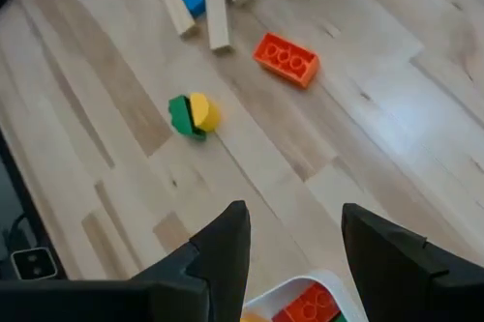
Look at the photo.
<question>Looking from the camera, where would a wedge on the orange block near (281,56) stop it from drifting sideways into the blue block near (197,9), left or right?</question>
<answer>left</answer>
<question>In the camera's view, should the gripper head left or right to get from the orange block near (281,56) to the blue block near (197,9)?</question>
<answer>left</answer>
